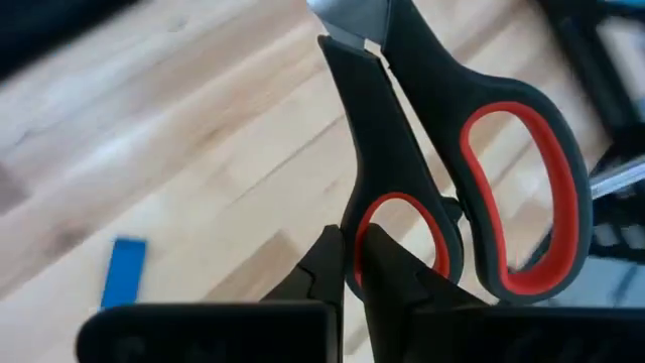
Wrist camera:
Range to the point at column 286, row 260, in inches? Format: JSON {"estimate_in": 11.2}
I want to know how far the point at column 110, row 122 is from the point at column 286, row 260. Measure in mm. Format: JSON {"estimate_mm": 175}
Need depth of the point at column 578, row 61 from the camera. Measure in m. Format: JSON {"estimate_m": 0.446}
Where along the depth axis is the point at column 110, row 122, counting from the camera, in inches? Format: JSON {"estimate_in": 9.5}
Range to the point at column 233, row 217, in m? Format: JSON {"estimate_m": 0.270}
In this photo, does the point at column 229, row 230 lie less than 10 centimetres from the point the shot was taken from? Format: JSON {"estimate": false}
